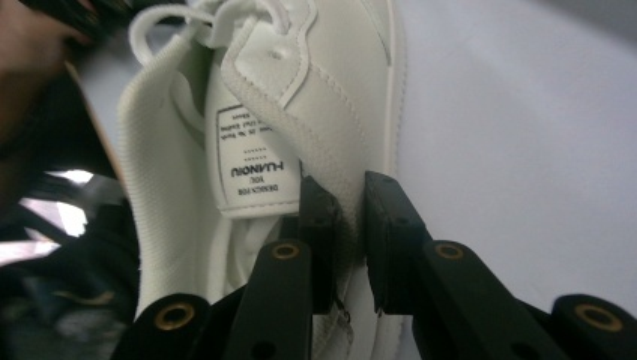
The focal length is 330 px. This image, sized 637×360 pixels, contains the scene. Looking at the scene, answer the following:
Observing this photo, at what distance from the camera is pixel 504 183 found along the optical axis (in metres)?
0.153

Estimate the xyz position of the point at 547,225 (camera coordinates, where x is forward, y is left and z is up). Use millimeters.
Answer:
(143, -101, -20)

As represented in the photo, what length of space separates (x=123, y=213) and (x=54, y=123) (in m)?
0.124

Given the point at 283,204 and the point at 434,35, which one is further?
the point at 434,35

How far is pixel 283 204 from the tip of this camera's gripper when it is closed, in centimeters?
2.3

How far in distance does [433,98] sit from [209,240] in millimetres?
135

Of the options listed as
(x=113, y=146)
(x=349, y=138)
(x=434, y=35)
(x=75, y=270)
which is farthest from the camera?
(x=75, y=270)

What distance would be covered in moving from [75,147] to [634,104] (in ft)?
1.585

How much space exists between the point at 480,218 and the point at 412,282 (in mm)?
97

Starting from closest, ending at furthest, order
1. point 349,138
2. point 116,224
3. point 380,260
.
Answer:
1. point 380,260
2. point 349,138
3. point 116,224

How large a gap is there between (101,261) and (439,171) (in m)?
0.305

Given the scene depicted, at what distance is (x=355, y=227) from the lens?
99 mm

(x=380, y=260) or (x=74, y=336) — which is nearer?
(x=380, y=260)

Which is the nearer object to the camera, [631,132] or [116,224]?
[631,132]

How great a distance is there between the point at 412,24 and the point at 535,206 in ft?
0.389

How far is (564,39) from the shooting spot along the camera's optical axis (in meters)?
0.155

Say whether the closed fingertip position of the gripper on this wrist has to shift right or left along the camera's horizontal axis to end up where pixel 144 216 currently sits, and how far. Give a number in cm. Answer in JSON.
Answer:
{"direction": "left", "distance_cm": 6.8}

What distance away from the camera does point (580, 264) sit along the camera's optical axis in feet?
0.446

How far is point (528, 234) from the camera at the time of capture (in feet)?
0.477

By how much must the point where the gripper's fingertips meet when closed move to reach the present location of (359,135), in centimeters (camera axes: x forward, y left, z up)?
(0.4, -0.6, 2.2)

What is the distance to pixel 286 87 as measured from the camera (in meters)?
0.099

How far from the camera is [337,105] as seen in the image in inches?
4.27

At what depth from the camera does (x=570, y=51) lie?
0.153m

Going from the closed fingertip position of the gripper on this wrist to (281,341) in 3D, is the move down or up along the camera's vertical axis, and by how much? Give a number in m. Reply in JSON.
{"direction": "down", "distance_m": 0.018}

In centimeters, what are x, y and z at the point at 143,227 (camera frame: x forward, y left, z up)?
(11.3, 6.1, -1.7)

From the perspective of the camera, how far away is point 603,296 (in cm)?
13.1

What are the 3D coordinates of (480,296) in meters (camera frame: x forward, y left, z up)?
(0.058, -0.029, -0.021)
